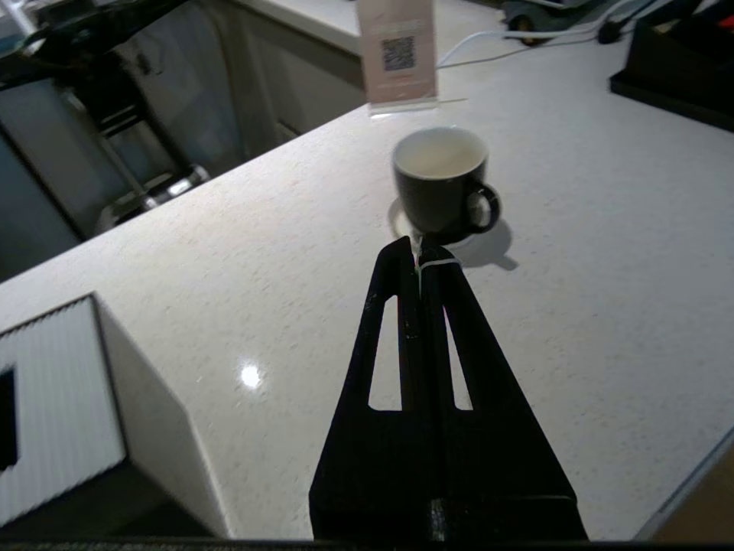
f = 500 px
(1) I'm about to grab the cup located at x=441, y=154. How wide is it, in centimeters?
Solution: 8.2 centimeters
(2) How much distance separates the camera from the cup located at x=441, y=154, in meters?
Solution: 0.505 meters
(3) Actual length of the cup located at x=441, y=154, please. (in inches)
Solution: 4.6 inches
